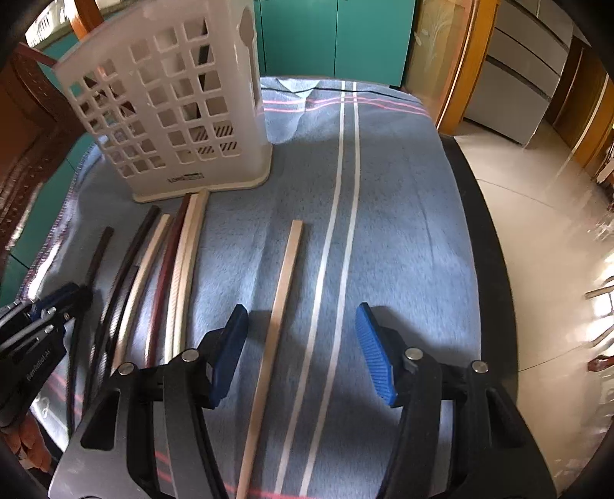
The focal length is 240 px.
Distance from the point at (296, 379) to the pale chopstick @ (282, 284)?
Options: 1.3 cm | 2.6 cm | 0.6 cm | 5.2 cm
5.2 cm
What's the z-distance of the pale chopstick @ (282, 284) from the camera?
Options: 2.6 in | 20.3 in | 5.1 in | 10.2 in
5.1 in
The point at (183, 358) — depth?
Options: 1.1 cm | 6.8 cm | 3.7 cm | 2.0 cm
6.8 cm
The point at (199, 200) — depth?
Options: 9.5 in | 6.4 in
6.4 in
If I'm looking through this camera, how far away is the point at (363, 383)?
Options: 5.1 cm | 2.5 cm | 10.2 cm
10.2 cm
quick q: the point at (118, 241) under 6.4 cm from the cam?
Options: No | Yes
No
